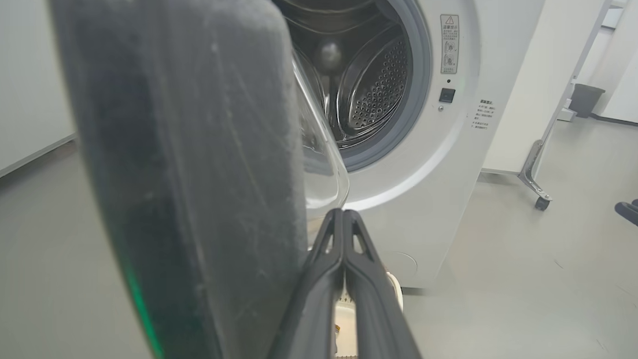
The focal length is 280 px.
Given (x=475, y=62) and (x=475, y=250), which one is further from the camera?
(x=475, y=250)

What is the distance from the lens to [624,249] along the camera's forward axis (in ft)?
2.808

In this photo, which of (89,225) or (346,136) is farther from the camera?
(89,225)

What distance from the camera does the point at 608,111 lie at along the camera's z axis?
94.92 inches

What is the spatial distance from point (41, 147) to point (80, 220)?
1.271ft

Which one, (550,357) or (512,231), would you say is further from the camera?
(512,231)

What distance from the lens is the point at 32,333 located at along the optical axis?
507 mm

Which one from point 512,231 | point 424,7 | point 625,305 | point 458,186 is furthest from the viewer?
point 512,231

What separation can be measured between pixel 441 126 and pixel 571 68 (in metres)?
0.879

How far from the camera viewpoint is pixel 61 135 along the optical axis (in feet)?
3.373

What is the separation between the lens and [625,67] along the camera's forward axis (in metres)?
2.214

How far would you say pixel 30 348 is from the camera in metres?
0.482

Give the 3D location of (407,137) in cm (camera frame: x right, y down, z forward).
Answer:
(15.2, -7.2, 48.0)

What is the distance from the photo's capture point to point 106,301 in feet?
1.903

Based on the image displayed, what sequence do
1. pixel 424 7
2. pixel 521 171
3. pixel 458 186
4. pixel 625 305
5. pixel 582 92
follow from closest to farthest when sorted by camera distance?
pixel 424 7 → pixel 458 186 → pixel 625 305 → pixel 521 171 → pixel 582 92

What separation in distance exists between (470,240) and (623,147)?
84.08 inches

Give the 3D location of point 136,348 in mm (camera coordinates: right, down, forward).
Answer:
(-324, 301, 505)

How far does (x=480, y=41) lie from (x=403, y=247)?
1.276 feet

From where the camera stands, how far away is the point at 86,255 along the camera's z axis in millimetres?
678

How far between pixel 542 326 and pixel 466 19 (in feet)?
2.205

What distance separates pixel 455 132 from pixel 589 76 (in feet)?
11.009

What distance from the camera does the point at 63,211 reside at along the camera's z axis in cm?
79.9

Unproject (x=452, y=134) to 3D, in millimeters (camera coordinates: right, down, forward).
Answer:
(221, -74, 458)
